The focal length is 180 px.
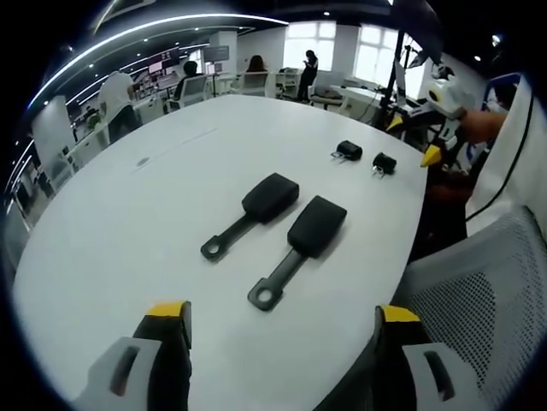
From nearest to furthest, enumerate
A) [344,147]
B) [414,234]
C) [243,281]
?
[243,281] < [414,234] < [344,147]

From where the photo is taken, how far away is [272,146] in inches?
15.62

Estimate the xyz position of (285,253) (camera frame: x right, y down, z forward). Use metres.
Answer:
(0.006, 0.044, 0.224)

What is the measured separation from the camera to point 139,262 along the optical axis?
7.64 inches

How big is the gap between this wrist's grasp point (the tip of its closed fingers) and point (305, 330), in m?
0.079

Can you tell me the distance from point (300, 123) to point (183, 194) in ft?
1.354

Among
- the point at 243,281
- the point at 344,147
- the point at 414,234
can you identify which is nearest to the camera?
the point at 243,281

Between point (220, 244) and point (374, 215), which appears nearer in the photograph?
point (220, 244)

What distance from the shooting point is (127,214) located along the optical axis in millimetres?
243

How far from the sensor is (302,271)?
209 mm

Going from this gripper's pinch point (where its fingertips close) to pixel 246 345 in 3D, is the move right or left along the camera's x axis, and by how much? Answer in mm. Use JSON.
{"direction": "left", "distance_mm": 38}

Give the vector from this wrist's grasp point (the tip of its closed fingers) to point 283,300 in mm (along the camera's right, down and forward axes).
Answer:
(0, 31, 70)

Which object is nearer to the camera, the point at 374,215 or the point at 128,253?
the point at 128,253

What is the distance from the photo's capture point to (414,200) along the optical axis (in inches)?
12.10

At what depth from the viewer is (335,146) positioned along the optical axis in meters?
0.419

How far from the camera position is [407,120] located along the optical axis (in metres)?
0.263

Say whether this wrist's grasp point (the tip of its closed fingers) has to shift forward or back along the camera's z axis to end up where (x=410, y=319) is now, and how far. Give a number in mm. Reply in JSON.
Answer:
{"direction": "back", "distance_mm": 44}

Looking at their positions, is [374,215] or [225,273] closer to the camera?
[225,273]

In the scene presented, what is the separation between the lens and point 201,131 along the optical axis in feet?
1.525

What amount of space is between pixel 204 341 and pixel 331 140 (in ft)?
1.631

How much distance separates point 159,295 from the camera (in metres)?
0.172

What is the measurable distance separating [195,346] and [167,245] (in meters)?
0.142

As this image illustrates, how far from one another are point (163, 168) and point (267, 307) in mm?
360

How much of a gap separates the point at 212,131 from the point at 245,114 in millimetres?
174

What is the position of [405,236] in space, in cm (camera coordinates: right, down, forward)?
(20.6, 2.9, 24.6)

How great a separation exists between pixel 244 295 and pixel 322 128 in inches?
20.09

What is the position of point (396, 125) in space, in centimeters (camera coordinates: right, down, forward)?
(23.5, -18.9, 27.7)
